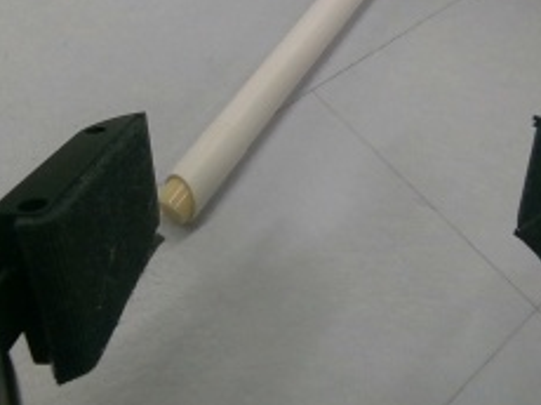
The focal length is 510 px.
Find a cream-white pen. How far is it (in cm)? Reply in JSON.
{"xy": [278, 78], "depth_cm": 15.5}
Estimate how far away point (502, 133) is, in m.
0.162
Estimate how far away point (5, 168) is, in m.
0.144
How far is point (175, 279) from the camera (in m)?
0.132
